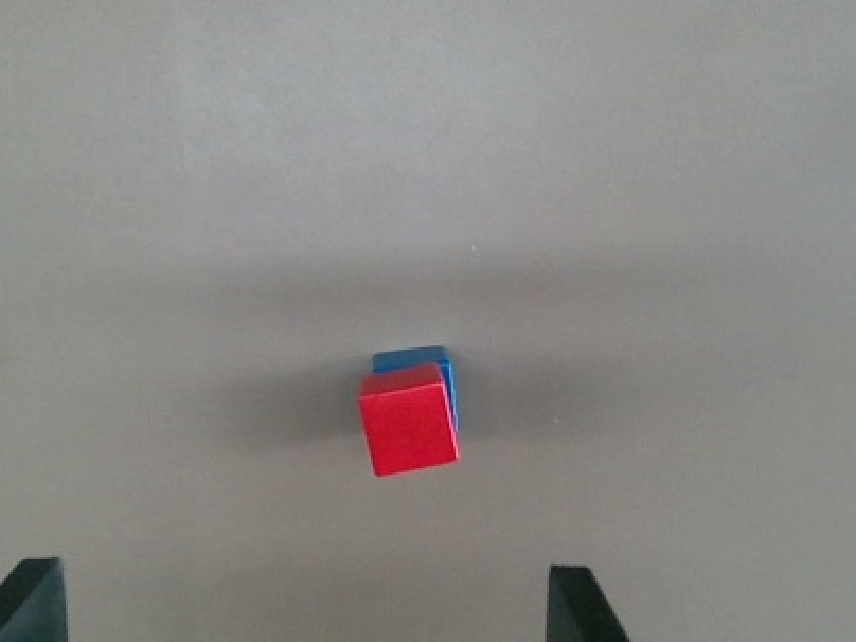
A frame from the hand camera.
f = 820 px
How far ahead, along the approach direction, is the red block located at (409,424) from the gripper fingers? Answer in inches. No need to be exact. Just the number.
12
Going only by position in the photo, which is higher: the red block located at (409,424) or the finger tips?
The red block located at (409,424)
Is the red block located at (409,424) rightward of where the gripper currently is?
Yes
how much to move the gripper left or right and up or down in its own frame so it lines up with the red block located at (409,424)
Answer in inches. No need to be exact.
1 to the right and 2 down
